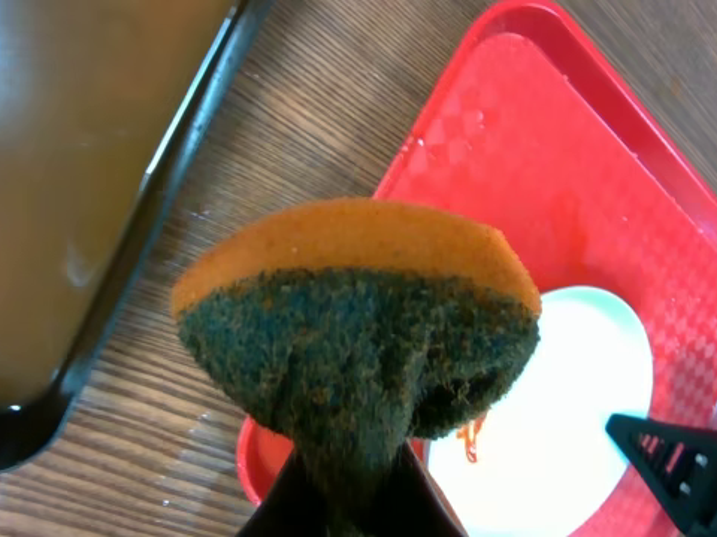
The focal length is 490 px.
Who is nearer to the camera, point column 151, row 300 or the sponge seen at column 362, row 319?
A) point column 151, row 300 B) the sponge seen at column 362, row 319
=> B)
Tell me how far it is between point column 502, row 190 and the sponge seen at column 362, row 319.
A) 22.5 cm B) 5.0 cm C) 10.6 cm D) 47.6 cm
=> A)
I want to know how far point column 523, row 257 is from the camera.
A) 46.2 cm B) 28.9 cm C) 18.1 cm D) 73.6 cm
=> B)
Quick one: depth of point column 11, row 516?
A) 20.7 cm B) 10.9 cm C) 39.3 cm D) 5.7 cm
=> A)
Depth to point column 640, row 455, please.
A) 33.2 cm B) 73.5 cm C) 49.4 cm D) 22.3 cm
=> A)
